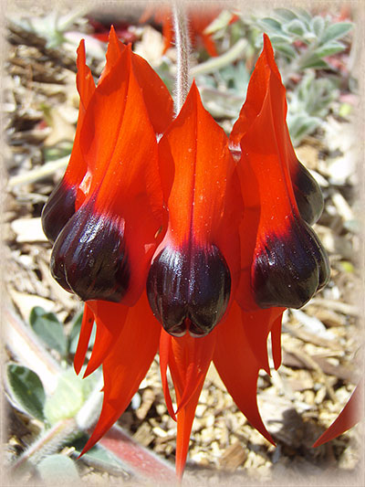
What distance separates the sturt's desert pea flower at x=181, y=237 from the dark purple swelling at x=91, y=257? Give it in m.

0.018 m

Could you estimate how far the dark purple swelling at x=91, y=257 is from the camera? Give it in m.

0.187 m

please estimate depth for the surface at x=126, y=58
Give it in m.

0.184 m

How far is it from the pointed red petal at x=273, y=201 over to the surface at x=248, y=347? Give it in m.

0.037 m

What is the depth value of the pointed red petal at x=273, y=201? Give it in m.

0.189 m

